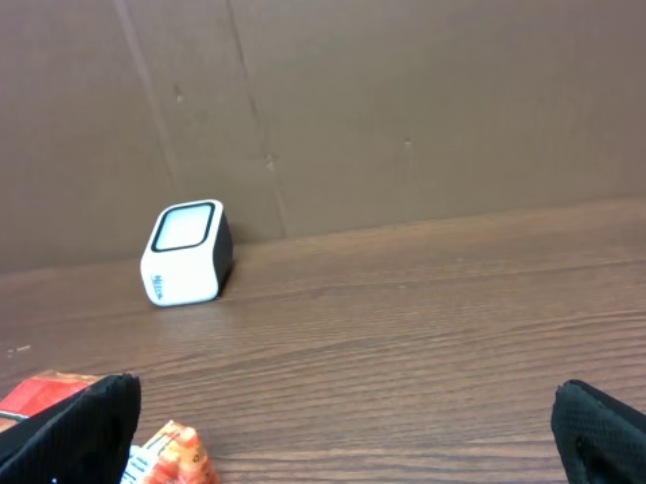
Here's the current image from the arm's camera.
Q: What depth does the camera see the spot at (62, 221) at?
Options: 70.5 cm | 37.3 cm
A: 70.5 cm
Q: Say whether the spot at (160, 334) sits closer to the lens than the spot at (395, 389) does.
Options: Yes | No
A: No
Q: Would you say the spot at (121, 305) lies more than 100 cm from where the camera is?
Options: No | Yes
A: No
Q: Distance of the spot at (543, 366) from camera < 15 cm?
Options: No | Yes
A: No
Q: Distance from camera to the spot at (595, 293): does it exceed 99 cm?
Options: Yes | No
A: No
